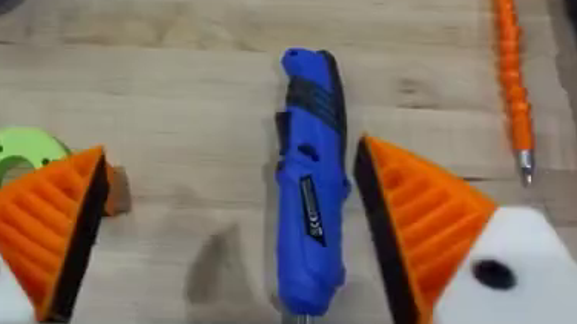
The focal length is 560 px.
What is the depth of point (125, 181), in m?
0.454
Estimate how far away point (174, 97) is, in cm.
47.7
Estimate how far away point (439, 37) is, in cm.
48.7
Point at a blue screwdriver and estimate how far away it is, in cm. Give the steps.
Location: (312, 125)
Edges: (313, 51), (313, 317)
Size in the image = 317 - 51 = 266 px
Actual size ≈ 20.0 cm
Depth = focal length * actual size / size in the image = 560 * 20.0 / 266 = 42.1 cm
